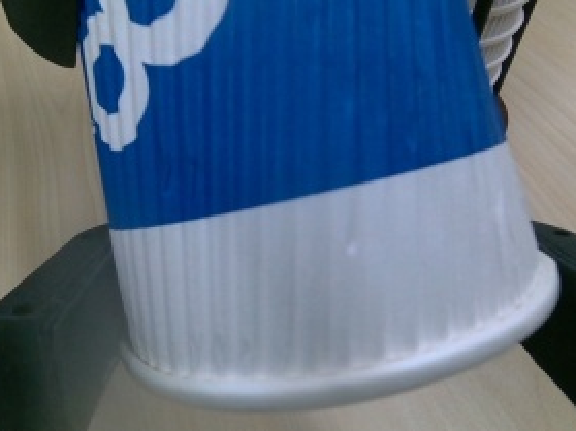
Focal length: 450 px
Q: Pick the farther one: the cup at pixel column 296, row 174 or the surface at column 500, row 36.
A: surface at column 500, row 36
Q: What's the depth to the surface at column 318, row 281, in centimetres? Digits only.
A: 6.4
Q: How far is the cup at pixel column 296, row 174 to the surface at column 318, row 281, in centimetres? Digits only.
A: 1.9
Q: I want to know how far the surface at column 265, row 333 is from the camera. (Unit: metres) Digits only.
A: 0.066
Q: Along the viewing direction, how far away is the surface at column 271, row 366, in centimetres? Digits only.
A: 6.7
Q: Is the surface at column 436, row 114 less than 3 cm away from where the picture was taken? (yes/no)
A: no
